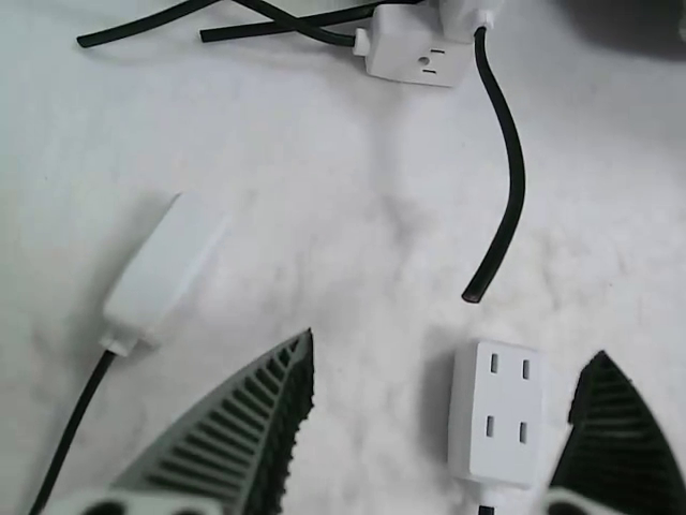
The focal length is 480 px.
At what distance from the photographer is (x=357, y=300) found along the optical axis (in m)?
0.195

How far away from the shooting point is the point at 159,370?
17.4 cm

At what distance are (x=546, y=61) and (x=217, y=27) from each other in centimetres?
17.2

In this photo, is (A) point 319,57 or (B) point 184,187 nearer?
(B) point 184,187

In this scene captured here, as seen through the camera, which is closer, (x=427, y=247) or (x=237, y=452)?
(x=237, y=452)

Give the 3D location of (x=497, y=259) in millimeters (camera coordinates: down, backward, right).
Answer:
(0, -136, 43)

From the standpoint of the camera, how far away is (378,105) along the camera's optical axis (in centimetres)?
23.3

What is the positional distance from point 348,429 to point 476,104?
0.548 ft

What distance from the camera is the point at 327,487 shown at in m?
0.168

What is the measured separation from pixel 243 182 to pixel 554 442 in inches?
6.37

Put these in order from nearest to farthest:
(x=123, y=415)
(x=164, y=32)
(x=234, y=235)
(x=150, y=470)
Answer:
1. (x=150, y=470)
2. (x=123, y=415)
3. (x=234, y=235)
4. (x=164, y=32)

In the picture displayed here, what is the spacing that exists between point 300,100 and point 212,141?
0.046 meters

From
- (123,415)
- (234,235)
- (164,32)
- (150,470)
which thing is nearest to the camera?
(150,470)

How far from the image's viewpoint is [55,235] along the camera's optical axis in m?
0.186

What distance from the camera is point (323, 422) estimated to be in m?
0.176

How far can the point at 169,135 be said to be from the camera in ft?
0.687

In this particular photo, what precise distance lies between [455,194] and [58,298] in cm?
16.7

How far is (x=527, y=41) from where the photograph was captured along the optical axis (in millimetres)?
265

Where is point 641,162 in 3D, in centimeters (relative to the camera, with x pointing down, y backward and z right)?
(-4.9, -24.6, 15.1)

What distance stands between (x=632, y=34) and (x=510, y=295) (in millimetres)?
190

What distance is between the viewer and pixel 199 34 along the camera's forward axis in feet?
0.760

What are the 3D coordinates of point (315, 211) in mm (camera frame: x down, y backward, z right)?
(-20, -207, -12)

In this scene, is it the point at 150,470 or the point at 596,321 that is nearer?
the point at 150,470
